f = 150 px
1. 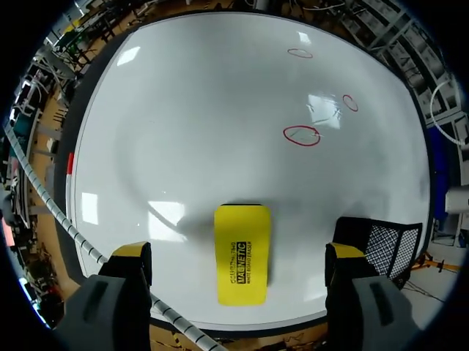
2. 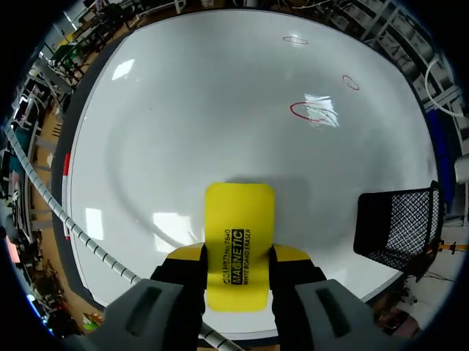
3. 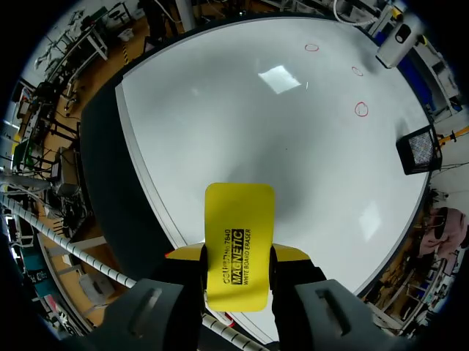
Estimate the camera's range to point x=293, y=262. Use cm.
7.5

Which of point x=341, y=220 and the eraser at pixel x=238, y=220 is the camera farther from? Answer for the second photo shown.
point x=341, y=220

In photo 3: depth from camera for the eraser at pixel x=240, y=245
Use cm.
9.2

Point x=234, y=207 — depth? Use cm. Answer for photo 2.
9.9

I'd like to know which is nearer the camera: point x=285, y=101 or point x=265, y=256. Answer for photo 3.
point x=265, y=256

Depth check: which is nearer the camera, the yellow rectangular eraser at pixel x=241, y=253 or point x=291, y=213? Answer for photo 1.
yellow rectangular eraser at pixel x=241, y=253

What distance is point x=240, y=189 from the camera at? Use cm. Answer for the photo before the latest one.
10.1

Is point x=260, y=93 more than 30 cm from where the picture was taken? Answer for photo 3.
No.

